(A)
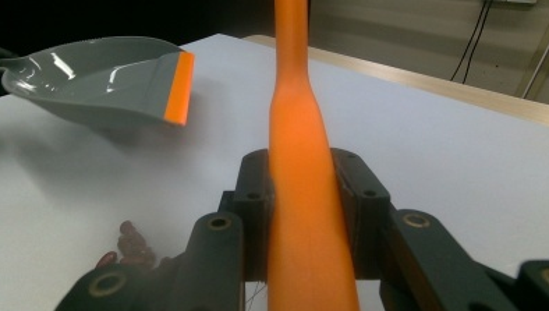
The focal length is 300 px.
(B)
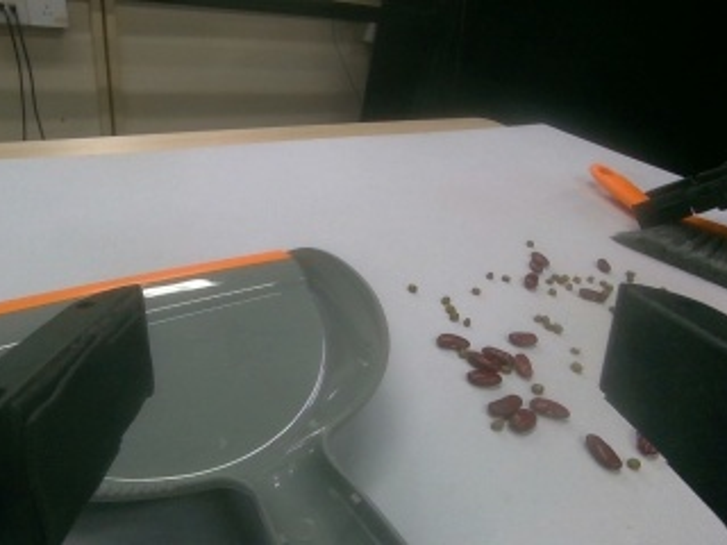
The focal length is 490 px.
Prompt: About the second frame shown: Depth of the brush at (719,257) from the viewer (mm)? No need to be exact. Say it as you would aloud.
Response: three hundred seventy-four millimetres

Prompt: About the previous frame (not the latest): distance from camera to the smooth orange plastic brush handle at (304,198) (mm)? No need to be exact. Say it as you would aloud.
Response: eighty-five millimetres

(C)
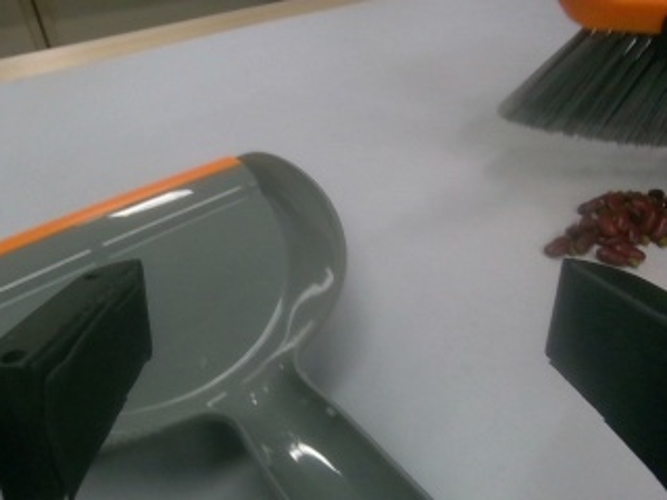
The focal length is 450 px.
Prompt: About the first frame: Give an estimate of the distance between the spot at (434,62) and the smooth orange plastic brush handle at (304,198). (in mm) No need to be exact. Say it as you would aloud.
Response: one thousand four hundred sixty-seven millimetres

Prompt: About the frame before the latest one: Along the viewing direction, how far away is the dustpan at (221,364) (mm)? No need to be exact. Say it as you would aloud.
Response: two hundred six millimetres

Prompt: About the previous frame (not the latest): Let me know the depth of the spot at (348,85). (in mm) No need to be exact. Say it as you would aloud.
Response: one thousand seven hundred twenty-five millimetres

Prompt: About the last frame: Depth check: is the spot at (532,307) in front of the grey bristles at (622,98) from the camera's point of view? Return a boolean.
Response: true

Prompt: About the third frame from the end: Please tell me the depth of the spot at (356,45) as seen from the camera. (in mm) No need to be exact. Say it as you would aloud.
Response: one thousand five hundred nine millimetres

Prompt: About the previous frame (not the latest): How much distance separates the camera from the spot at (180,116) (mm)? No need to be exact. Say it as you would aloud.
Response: one thousand four hundred sixty-four millimetres

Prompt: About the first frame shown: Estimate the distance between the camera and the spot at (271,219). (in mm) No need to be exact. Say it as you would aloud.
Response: eighty-two millimetres

